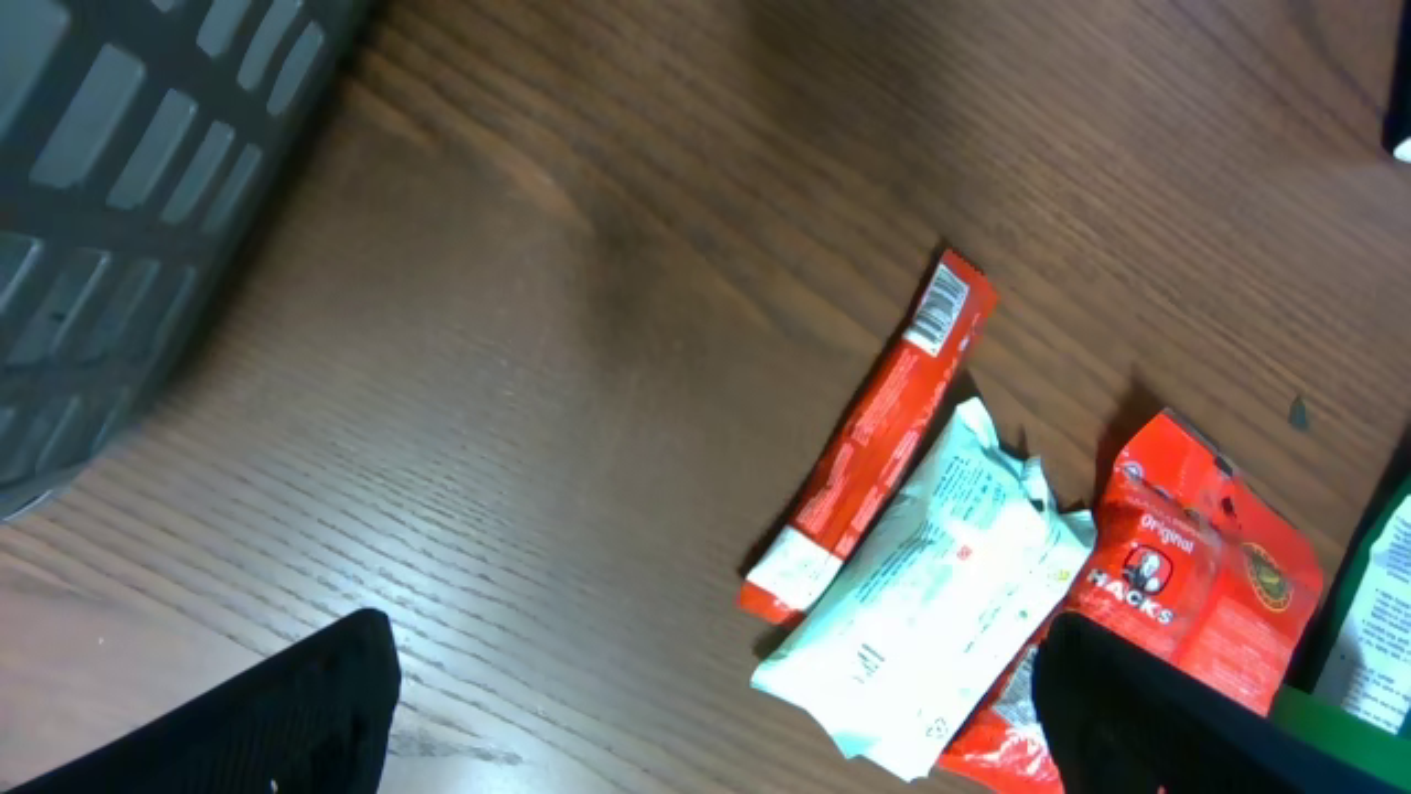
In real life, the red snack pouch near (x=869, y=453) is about 154 millimetres long.
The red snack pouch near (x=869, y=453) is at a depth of 268 millimetres.
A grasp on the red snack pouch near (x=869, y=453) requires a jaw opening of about 28 millimetres.
